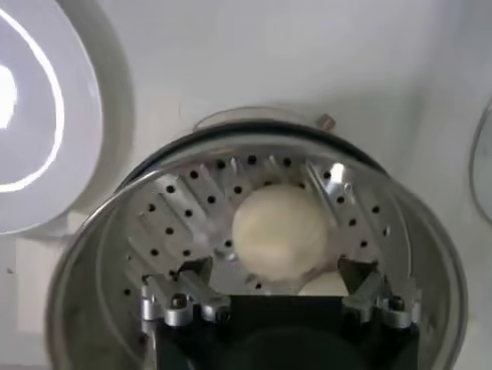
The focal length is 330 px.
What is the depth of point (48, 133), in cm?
37.5
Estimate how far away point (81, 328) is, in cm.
26.0
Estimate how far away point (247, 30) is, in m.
0.36
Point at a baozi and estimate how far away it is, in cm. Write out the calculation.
Position in the image: (279, 233)
Endpoints: (280, 184), (280, 281)
Size in the image = 281 - 184 = 97 px
True size ≈ 7.6 cm
Depth = focal length · true size / size in the image = 330 · 7.6 / 97 = 25.9 cm
